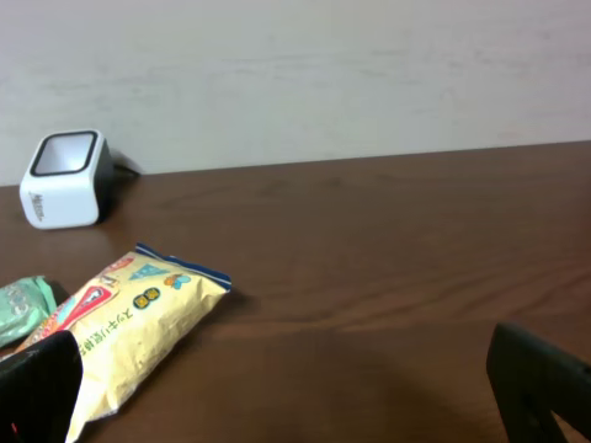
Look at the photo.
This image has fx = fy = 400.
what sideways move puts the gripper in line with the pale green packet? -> Left: 217 mm
